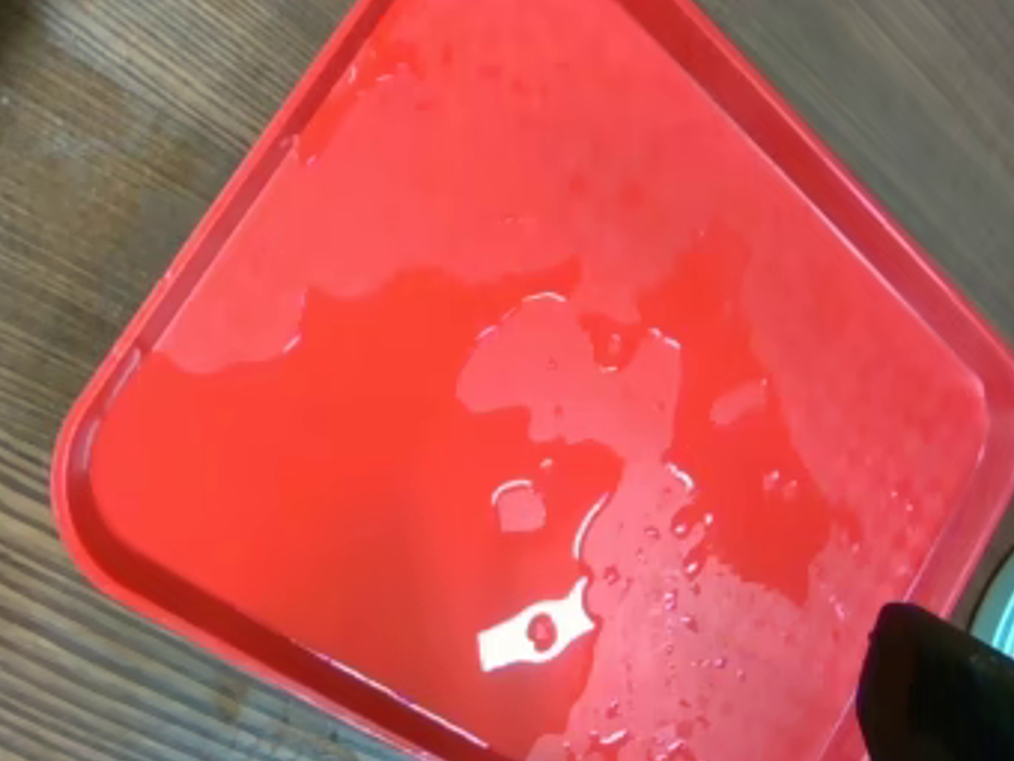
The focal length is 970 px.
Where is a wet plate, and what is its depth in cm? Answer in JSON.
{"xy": [547, 416], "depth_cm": 38.3}
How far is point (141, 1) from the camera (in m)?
0.31
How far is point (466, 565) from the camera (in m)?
0.38
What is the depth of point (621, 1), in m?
0.38
